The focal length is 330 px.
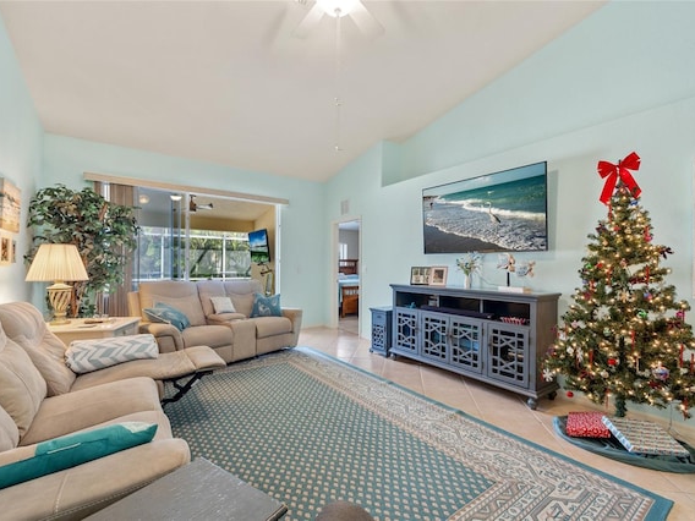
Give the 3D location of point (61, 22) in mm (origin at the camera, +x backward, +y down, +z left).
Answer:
(-2572, -1860, 2231)

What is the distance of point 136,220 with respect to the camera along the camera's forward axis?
4.47 metres

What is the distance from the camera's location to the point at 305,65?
332 cm

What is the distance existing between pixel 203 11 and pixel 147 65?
34.6 inches

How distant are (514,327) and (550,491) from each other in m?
1.37

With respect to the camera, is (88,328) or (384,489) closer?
(384,489)

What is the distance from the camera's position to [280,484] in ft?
5.81

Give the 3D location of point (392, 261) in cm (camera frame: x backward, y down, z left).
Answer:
(-478, 1, -65)

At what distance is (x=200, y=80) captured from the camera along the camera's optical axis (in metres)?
3.35

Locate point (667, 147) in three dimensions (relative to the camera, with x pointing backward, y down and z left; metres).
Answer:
(-2.44, -0.84, -2.38)

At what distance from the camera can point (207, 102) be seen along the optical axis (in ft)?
12.2

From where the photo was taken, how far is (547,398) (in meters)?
2.93

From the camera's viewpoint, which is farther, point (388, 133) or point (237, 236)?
point (237, 236)

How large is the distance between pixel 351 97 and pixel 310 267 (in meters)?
3.14

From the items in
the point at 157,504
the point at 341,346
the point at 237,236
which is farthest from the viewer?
the point at 237,236

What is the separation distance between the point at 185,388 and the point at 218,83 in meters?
2.97

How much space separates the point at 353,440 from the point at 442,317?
1725 millimetres

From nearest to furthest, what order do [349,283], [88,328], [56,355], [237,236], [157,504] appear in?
[157,504]
[56,355]
[88,328]
[237,236]
[349,283]

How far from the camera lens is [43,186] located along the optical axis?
3967 mm

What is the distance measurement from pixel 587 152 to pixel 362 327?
368 cm

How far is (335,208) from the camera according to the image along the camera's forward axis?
598cm

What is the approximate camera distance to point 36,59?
2871mm

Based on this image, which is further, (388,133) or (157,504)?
(388,133)
